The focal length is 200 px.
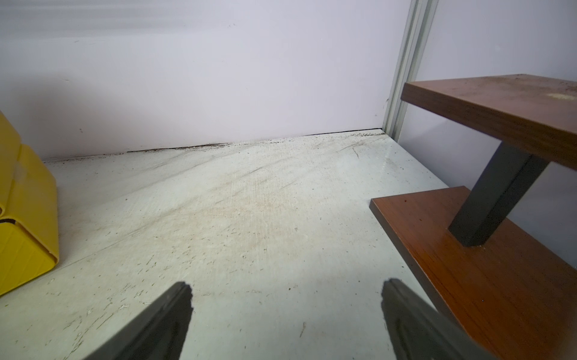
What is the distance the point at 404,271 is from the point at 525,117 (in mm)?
165

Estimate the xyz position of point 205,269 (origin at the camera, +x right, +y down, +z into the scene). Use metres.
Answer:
(-0.089, 0.098, 0.226)

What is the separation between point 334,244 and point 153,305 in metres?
0.206

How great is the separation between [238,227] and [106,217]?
19.5 centimetres

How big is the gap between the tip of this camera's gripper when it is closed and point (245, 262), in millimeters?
150

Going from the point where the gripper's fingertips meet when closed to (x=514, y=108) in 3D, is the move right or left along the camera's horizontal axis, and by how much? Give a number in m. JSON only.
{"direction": "right", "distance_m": 0.147}

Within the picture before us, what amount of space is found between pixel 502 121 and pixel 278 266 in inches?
8.54

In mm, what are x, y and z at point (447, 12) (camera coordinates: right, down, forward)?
(265, -249, 330)

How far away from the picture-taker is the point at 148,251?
9.69 inches

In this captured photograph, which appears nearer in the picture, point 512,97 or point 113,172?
point 512,97

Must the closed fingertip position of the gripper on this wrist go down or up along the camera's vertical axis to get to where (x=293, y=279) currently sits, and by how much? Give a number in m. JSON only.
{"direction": "down", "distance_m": 0.053}

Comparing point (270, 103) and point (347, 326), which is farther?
point (270, 103)

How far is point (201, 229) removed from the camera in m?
0.271

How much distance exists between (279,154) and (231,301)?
0.892 ft

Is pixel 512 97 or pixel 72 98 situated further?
pixel 72 98

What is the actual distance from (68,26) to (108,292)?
0.382m

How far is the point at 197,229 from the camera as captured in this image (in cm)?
27.1

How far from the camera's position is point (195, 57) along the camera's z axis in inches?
14.29

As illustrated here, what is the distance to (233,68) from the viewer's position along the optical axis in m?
0.380

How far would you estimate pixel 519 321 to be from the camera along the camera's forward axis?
0.548ft

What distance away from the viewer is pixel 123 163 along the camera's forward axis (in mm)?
405

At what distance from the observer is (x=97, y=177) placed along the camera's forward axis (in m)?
0.368

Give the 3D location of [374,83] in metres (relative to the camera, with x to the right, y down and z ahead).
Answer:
(0.193, -0.184, 0.435)

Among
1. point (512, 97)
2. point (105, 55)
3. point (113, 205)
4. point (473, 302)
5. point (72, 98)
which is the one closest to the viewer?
point (512, 97)

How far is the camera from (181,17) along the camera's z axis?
33.1 cm

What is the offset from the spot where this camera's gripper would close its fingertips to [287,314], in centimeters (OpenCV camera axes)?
(0.2, 7.1, 9.5)

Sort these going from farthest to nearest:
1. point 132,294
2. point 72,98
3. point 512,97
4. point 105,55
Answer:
point 72,98 > point 105,55 > point 132,294 > point 512,97
